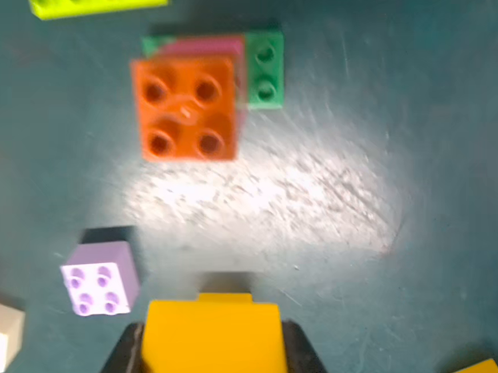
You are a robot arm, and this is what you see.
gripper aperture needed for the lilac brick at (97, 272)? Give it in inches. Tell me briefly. Probably around 1.6 in.
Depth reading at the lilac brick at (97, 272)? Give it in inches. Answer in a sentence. The camera is 8.2 in from the lilac brick at (97, 272).
